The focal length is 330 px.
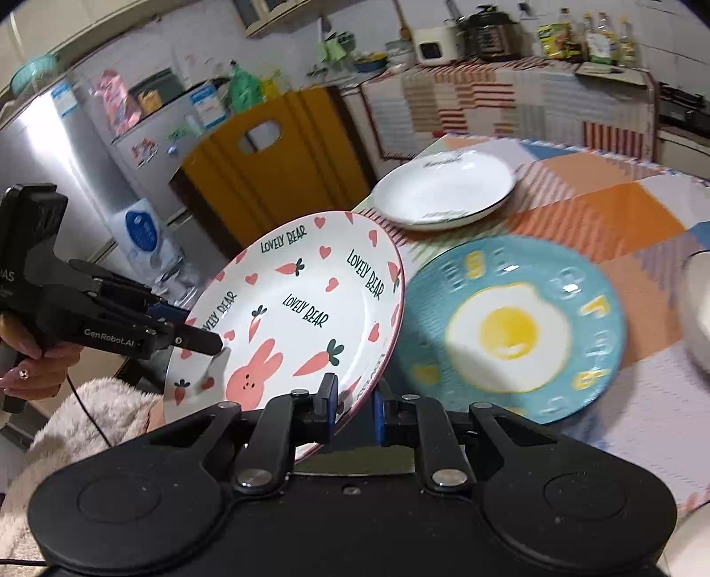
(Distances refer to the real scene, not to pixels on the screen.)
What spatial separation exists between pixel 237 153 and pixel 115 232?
113.7 centimetres

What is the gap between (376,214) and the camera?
1.571ft

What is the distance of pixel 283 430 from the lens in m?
0.076

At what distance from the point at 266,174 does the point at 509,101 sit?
103.3cm

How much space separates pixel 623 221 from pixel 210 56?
8.339 ft

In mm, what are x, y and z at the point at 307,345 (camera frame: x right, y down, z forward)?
(-26, 21, 192)

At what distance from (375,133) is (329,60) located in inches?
28.86

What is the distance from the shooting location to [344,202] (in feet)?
2.372

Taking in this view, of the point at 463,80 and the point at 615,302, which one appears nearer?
the point at 615,302

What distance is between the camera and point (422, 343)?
281 millimetres

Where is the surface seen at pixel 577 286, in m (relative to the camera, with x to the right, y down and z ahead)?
(0.203, -0.021, 0.250)

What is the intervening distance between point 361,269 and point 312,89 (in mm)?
601

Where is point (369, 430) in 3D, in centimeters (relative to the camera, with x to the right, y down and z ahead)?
(1.4, 9.9, 25.9)

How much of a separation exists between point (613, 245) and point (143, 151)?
1377mm

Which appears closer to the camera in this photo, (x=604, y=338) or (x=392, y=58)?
(x=604, y=338)

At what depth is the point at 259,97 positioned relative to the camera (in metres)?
2.032

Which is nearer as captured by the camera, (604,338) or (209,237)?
(604,338)

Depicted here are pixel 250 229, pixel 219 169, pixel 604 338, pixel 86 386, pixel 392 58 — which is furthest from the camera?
pixel 392 58

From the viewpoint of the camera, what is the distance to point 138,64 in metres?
1.376

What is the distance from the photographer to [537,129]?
3.326ft

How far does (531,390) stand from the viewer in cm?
22.1

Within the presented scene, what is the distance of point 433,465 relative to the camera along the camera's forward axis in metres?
0.062

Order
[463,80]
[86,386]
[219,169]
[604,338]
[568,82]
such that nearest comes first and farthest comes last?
[604,338], [86,386], [219,169], [568,82], [463,80]
